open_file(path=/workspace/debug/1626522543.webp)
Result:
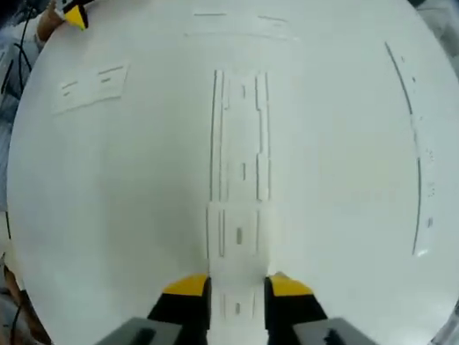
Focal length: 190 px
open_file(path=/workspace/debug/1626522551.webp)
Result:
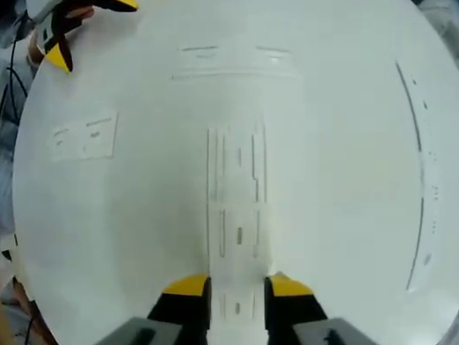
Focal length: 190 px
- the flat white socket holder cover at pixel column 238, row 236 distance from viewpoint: 11.2 centimeters
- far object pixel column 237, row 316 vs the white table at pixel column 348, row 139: the white table at pixel column 348, row 139
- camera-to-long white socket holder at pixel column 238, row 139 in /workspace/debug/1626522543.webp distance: 13.0 centimeters
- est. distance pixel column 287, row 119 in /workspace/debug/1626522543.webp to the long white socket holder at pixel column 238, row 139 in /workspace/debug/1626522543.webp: 4.1 centimeters
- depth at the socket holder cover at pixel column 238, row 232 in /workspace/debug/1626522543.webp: 11.1 centimeters
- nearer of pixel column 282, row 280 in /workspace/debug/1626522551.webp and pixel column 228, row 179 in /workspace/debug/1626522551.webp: pixel column 282, row 280 in /workspace/debug/1626522551.webp
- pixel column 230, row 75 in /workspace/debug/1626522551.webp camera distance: 13.9 centimeters
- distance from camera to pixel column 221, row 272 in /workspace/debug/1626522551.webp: 11.0 centimeters
